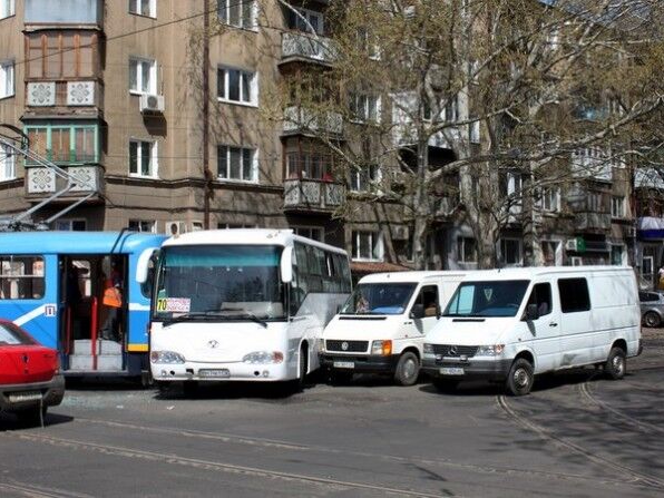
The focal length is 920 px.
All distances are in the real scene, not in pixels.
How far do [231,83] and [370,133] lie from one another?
26.9ft

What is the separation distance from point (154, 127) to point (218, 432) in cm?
2396

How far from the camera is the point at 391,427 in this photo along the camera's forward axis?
1310 centimetres

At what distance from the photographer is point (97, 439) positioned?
1177cm

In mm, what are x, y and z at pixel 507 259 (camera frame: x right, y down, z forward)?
(9467, 541, 49750)

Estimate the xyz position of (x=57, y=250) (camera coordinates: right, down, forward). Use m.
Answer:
(-5.52, 0.02, 18.55)

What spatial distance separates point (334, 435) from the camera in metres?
12.4

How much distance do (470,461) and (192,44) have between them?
28.1 meters

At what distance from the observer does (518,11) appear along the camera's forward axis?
27203 mm

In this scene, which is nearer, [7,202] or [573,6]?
[573,6]

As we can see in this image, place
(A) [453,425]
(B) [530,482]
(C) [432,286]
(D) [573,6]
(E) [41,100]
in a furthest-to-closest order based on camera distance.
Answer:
(E) [41,100] → (D) [573,6] → (C) [432,286] → (A) [453,425] → (B) [530,482]

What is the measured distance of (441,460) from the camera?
10.2m

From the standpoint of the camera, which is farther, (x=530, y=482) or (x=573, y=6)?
(x=573, y=6)

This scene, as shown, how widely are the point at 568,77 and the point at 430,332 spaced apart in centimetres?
1553

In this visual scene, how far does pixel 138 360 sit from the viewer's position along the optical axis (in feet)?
59.9

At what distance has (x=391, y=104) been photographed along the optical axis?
103ft

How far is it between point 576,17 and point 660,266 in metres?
37.6

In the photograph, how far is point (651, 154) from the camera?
27906mm

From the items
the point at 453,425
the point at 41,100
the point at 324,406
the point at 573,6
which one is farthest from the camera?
the point at 41,100

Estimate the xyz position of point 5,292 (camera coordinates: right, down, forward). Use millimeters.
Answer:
(-6676, 887, 18828)

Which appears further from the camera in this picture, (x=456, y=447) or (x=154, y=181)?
(x=154, y=181)

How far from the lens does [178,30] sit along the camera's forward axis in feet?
116

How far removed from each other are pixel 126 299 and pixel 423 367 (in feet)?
19.9
